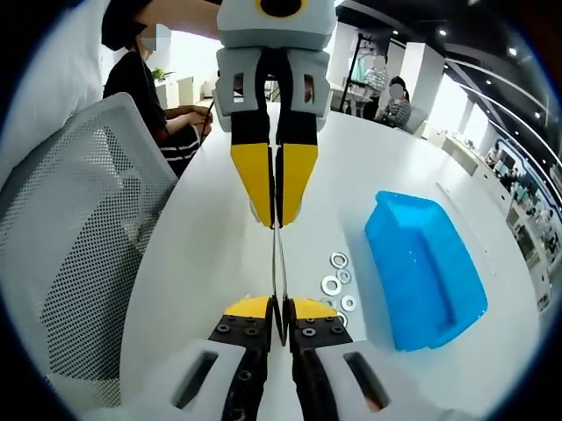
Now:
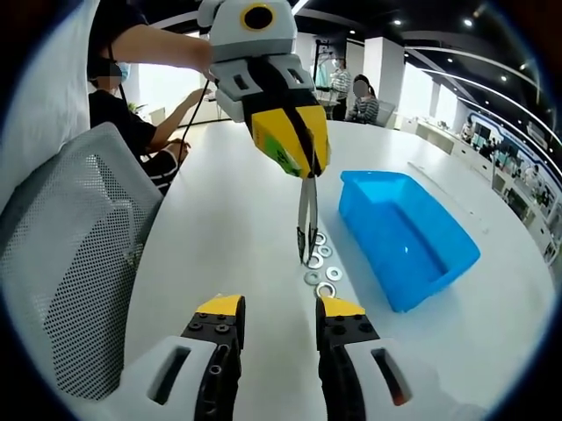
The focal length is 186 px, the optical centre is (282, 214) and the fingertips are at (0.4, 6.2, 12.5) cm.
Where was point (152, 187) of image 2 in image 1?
[165, 166]
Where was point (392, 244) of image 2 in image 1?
[410, 280]
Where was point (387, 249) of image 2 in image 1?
[404, 285]
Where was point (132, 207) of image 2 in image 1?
[143, 183]
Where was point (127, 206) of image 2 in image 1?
[138, 182]
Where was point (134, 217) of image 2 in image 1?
[144, 196]
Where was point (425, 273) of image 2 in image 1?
[435, 317]
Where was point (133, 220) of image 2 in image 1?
[143, 199]
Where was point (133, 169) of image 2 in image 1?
[146, 146]
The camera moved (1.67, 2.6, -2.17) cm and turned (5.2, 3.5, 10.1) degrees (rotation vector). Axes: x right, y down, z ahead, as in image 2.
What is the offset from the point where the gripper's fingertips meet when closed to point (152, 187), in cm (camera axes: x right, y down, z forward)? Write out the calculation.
Match in image 1: (165, 166)
Lens distortion: too large to triangulate
Depth: about 23.7 cm
Right of the camera: about -20.3 cm
Down from the camera: about -4.3 cm
From the fingertips = (right, down, depth) - fingertips = (-20.3, -4.3, 23.7) - (0.4, 6.2, 12.5) = (-20.7, -10.5, 11.2) cm
Is that point where the fingertips would close? no
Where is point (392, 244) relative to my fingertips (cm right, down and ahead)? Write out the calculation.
Match in image 1: (410, 280)
Lens distortion: too large to triangulate
Depth: about 13.5 cm
Right of the camera: about 9.2 cm
Down from the camera: about 2.5 cm
From the fingertips = (right, down, depth) - fingertips = (9.2, 2.5, 13.5) - (0.4, 6.2, 12.5) = (8.8, -3.7, 1.0) cm
Is that point where the fingertips would close? no
